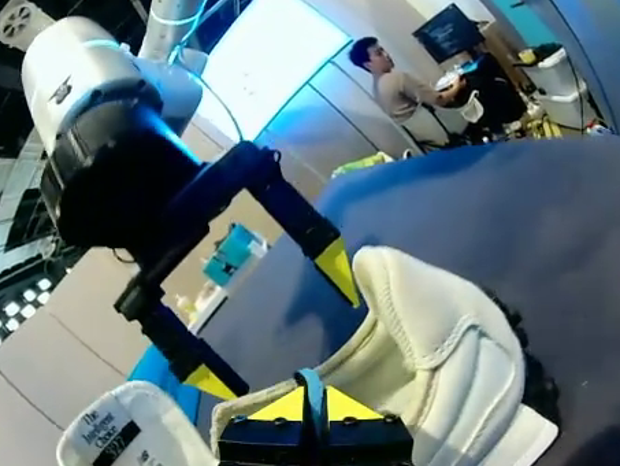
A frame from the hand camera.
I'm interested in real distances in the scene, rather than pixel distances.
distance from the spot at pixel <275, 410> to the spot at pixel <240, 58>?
Somewhere around 2.0 meters.
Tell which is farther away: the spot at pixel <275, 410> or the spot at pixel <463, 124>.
The farther one is the spot at pixel <463, 124>.
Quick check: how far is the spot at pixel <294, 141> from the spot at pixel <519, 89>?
Around 2.0 meters, point to point.
